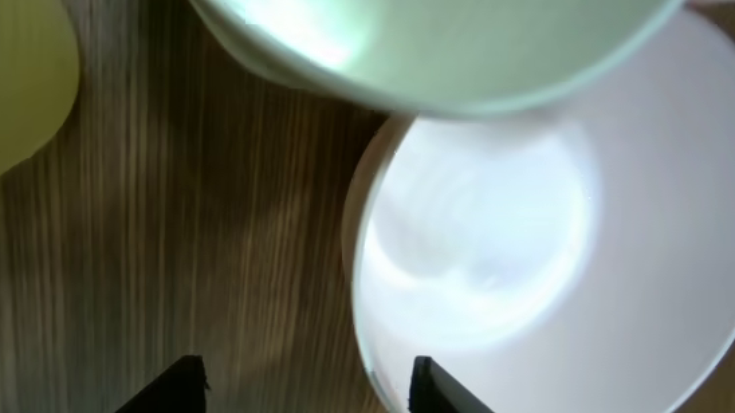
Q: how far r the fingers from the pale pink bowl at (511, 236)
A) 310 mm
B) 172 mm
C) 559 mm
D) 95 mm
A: D
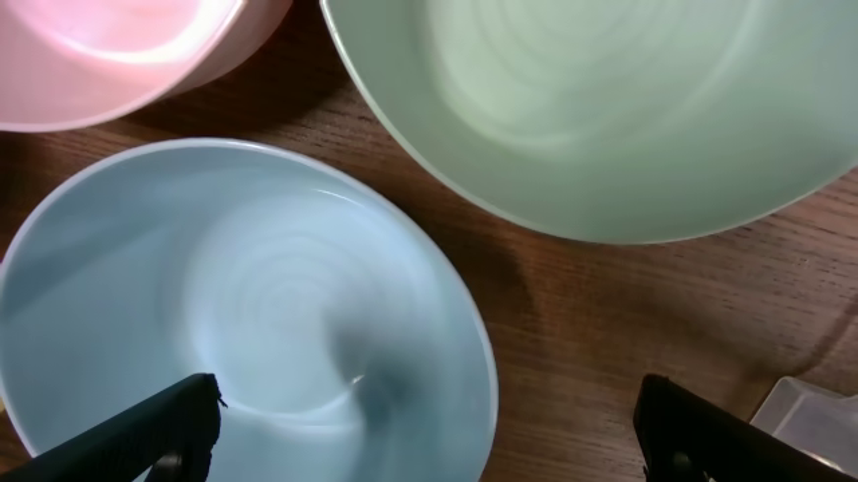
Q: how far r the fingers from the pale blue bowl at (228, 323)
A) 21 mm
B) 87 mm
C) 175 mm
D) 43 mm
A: B
